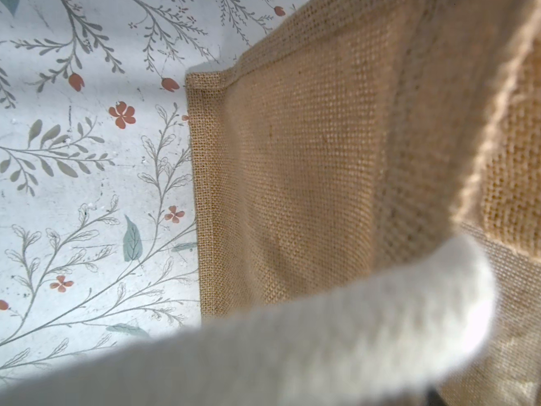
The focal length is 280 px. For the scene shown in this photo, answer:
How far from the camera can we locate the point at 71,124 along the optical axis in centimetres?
21.8

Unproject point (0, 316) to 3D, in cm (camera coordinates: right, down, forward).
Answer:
(-18.6, 7.4, 23.3)

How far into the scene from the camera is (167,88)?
229mm

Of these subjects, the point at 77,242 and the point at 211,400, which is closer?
the point at 211,400

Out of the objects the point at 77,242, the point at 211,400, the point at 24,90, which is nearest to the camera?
the point at 211,400

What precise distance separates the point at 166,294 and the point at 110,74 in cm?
17.0

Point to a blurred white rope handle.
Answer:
(306, 351)

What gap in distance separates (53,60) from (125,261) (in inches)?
5.62

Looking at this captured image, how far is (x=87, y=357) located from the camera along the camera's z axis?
25.7 centimetres

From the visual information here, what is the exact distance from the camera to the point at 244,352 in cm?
6.3

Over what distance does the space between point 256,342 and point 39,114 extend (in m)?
0.227

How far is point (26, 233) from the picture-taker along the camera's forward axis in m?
0.225

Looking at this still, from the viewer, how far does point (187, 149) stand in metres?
0.243

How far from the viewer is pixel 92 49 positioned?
8.31 inches

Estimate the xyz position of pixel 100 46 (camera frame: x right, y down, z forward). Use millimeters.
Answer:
(-116, -103, 212)

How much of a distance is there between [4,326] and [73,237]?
72 millimetres

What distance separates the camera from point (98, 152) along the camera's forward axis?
8.90 inches

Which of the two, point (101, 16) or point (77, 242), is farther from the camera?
point (77, 242)
